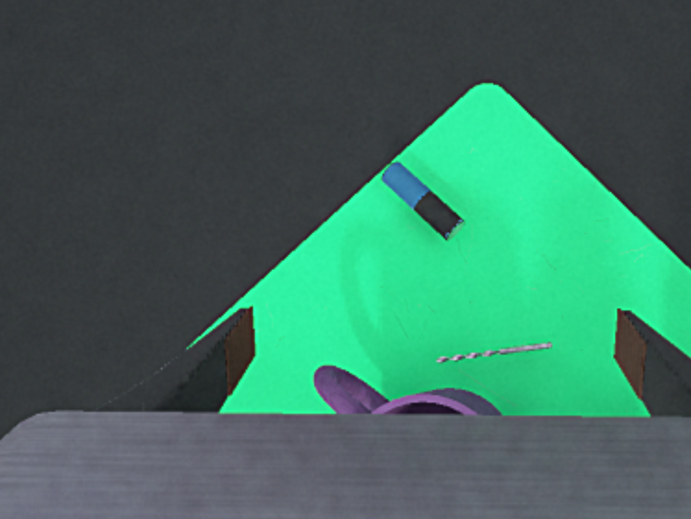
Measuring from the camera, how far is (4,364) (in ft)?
1.378

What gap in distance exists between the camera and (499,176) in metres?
0.352

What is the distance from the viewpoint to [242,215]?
39.3 cm

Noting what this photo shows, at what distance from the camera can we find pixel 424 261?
1.171 feet

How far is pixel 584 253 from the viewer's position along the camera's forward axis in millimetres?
333

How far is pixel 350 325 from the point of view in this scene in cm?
36.3

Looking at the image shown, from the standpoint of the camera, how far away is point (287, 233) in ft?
1.257

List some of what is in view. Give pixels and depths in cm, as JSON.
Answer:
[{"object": "battery", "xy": [422, 200], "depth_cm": 34.8}]

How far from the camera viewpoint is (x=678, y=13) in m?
0.339
